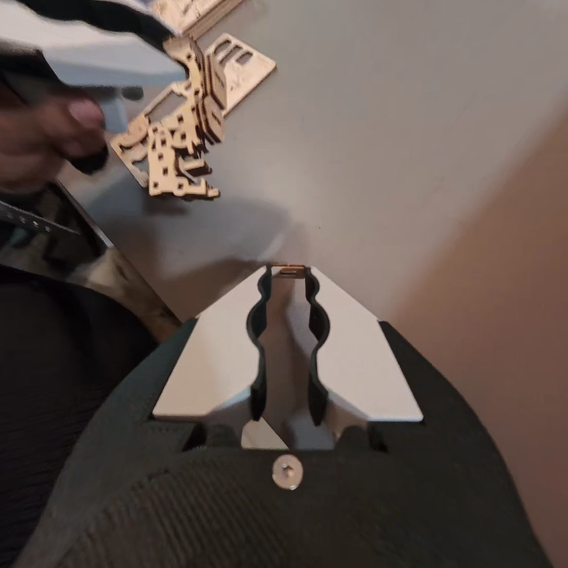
Comparing the spot at [99, 360] and the spot at [66, 437], the smaller distance from the camera belongs to the spot at [66, 437].
Between the spot at [416, 352] and the spot at [365, 95], the one more in the foreground is the spot at [416, 352].
As the crow flies, the spot at [66, 437] to the spot at [556, 183] is 0.332 metres.
The distance of the spot at [416, 352] from the spot at [365, 95] is about 0.209 metres.
In camera coordinates, the spot at [556, 183] has a depth of 0.144 metres.
